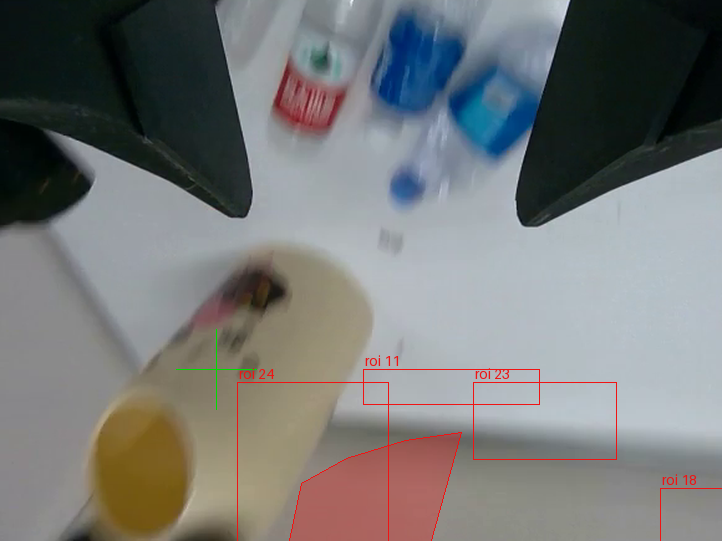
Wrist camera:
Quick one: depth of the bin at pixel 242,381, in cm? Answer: about 45.6 cm
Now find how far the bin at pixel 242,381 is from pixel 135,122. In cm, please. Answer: about 40.6 cm
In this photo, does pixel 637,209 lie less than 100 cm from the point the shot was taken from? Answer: yes
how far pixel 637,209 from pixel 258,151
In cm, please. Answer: about 39.3 cm
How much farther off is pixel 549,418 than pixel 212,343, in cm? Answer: about 14.8 cm
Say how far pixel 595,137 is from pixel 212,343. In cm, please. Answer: about 43.6 cm
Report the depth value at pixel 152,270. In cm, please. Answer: about 72.0 cm
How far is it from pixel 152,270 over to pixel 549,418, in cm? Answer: about 58.9 cm
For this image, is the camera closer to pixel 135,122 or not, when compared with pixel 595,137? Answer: yes
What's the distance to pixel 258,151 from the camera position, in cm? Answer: about 54.8 cm
